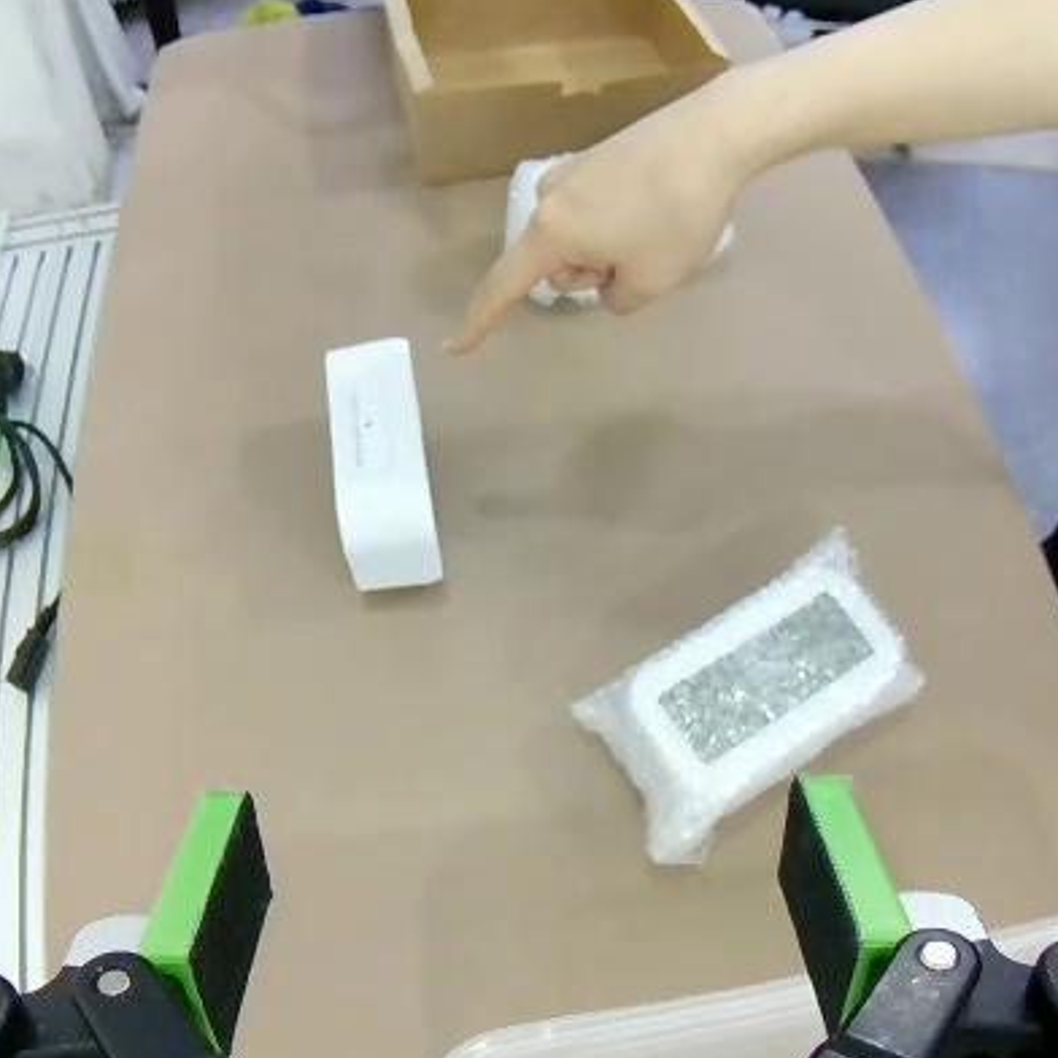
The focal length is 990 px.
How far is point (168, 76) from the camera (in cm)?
81.5
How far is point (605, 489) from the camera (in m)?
0.577
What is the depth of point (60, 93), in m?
1.711
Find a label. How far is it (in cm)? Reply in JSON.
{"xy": [748, 697], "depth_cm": 45.1}
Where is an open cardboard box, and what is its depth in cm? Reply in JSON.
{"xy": [541, 47], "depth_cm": 82.0}
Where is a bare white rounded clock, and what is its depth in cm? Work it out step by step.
Position in the image: (379, 465)
Edges: (332, 473), (425, 459)
Span in pixels = √((425 − 332)² + (473 − 459)²) = 94 px
Real span ≈ 4.9 cm
Depth = focal length × real span / span in pixels = 990 × 4.9 / 94 = 51.6 cm
